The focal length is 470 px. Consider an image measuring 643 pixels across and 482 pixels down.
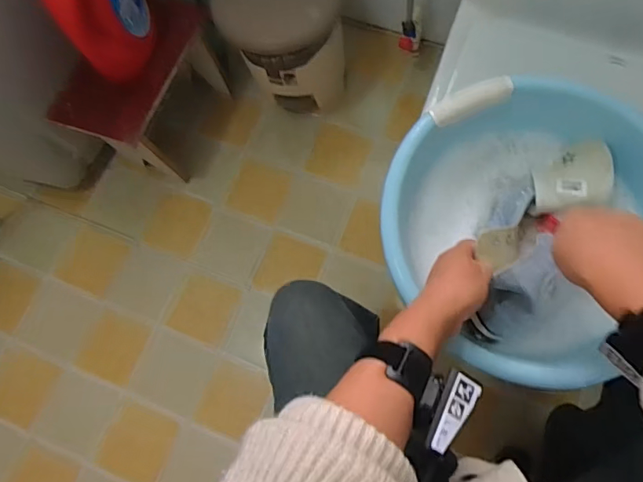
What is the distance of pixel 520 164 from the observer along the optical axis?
61.5cm

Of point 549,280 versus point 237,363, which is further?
point 237,363

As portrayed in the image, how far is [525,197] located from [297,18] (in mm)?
724

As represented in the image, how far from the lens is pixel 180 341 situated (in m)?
1.236

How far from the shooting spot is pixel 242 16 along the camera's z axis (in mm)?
1010

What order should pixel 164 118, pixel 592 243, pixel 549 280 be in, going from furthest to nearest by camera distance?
pixel 164 118 > pixel 549 280 > pixel 592 243

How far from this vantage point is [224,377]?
38.75 inches

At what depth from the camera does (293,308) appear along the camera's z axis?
2.004 feet

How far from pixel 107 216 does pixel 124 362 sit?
1.239 feet

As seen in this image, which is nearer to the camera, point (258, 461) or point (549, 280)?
point (258, 461)

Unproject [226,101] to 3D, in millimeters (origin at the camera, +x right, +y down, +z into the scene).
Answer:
(-252, -381, 1273)

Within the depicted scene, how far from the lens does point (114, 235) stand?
51.71 inches

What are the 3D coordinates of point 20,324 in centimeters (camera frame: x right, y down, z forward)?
(-74.1, 20.1, 125.1)

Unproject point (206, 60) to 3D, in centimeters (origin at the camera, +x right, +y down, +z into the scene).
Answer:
(-27.6, -44.4, 114.6)

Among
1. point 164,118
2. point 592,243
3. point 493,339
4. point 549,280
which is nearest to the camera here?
point 592,243

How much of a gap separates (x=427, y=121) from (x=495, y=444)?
728mm

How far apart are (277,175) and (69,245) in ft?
1.955

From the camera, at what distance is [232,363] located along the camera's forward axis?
39.02 inches

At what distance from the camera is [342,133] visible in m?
1.199

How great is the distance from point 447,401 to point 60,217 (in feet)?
4.042

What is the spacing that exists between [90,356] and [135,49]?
71.8 centimetres

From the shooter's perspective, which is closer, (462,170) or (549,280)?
(549,280)

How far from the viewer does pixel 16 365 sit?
4.050ft
